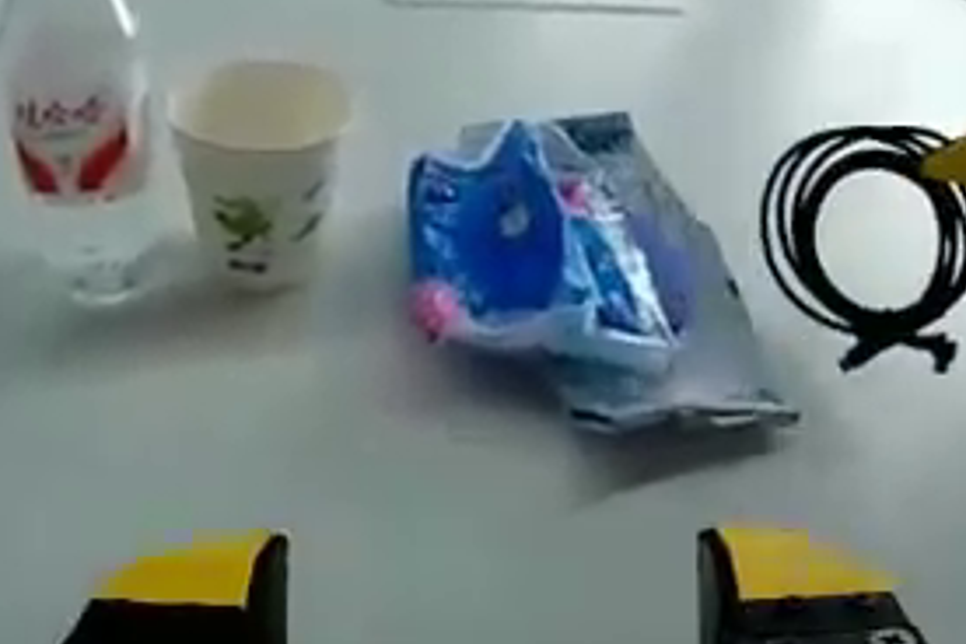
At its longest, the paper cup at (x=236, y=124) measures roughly 96 millimetres.
